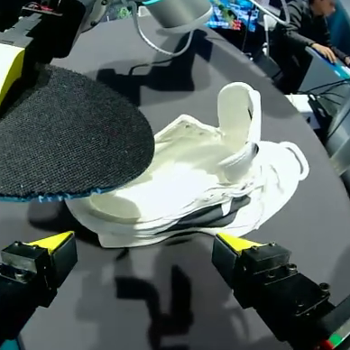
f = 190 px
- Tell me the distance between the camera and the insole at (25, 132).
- ~6.1 centimetres
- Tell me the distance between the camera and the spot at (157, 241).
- ~21.6 centimetres
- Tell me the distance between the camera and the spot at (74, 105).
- ~8.2 centimetres
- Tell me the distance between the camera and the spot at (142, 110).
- ~32.8 centimetres
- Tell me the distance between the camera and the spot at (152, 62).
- ~41.4 centimetres
